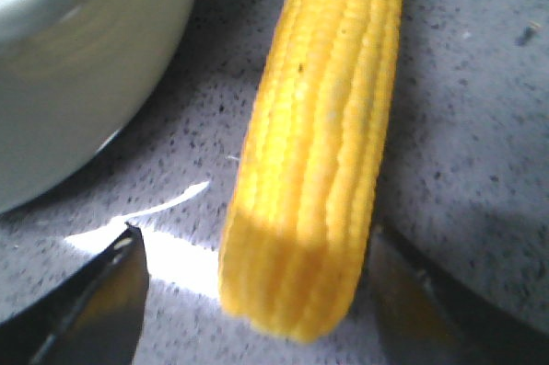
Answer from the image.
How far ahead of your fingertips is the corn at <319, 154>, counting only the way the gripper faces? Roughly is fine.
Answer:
0.03 m.
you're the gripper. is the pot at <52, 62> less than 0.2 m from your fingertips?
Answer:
Yes.
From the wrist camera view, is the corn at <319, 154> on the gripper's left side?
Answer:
No.
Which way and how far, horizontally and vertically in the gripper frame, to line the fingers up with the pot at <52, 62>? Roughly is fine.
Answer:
0.07 m to the left; 0.04 m up.
